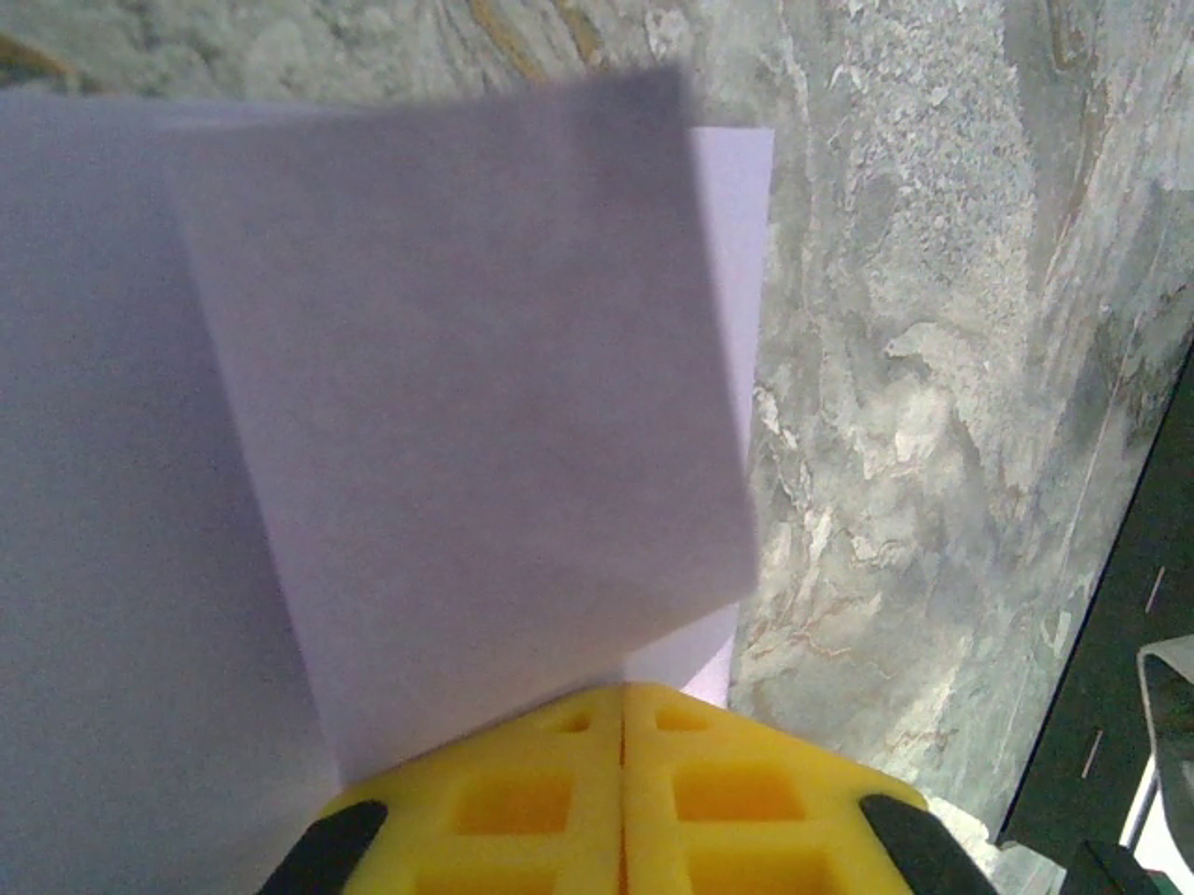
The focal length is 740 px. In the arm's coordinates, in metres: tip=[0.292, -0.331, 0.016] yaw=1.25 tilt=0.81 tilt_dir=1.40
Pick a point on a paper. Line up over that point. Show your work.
Paper: at (168, 756)
Going straight down, the gripper lands at: (608, 718)
Error right in the image ≈ -0.047 m
Error up in the image ≈ 0.023 m, after correcting for the viewing angle (in raw pixels, the point is below the landing spot)
Image right, in the arm's axes = (cos(yaw), sin(yaw)) = (cos(1.25), sin(1.25)) = (0.315, 0.949)
Image up, in the arm's axes = (-sin(yaw), cos(yaw)) = (-0.949, 0.315)
Move = error right · image right + error up · image up = -0.047 · (0.315, 0.949) + 0.023 · (-0.949, 0.315) = (-0.037, -0.037) m
Goal = tip + move = (0.292, -0.331) + (-0.037, -0.037) = (0.255, -0.368) m
Distance to move = √((-0.037)² + (-0.037)²) = 0.052 m
Lined up already (within 0.02 m)? 0.052 ≥ 0.02, so no
